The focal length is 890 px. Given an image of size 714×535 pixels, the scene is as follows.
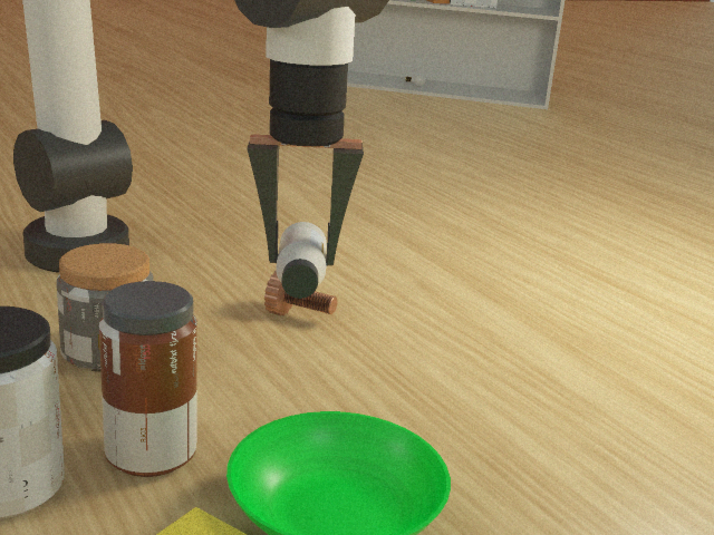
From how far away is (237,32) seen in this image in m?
2.762

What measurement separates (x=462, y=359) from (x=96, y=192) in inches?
17.58

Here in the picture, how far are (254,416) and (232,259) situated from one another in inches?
13.75

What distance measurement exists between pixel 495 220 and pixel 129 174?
52.7cm

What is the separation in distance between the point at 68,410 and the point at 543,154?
112.2 cm

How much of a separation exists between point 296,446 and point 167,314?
0.486 ft

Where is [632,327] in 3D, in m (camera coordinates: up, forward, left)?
(-0.065, 0.969, -0.299)

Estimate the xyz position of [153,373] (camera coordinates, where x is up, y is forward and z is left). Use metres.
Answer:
(-0.075, 0.622, 0.143)

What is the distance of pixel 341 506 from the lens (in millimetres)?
640

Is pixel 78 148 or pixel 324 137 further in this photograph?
pixel 78 148

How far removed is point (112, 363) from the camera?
0.625m

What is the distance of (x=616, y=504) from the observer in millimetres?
673

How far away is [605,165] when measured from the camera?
1.595m

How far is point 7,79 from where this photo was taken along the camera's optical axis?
6.229ft

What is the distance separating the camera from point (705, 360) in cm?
90.7

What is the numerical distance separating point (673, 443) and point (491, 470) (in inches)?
6.83

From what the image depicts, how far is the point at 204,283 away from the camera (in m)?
0.993

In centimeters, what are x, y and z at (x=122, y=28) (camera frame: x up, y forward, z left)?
(72.2, 267.9, 70.9)

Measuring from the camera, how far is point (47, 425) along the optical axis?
601 mm
